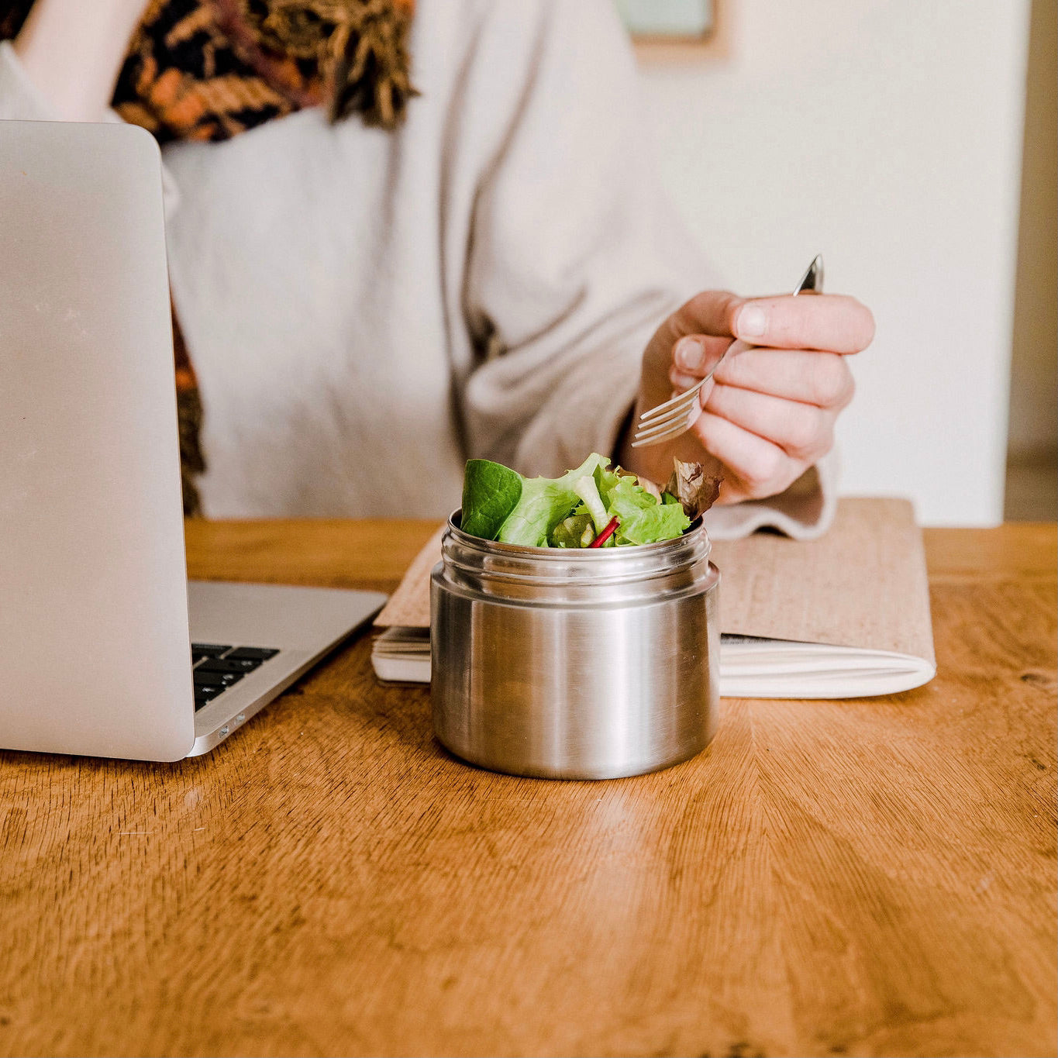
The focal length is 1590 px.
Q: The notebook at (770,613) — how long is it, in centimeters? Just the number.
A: 22.4
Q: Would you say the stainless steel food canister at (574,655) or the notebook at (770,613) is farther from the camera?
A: notebook
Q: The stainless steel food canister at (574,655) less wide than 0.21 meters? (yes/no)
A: Yes.
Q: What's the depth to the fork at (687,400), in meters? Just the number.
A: 0.633
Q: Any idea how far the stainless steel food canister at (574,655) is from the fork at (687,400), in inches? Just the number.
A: 5.9
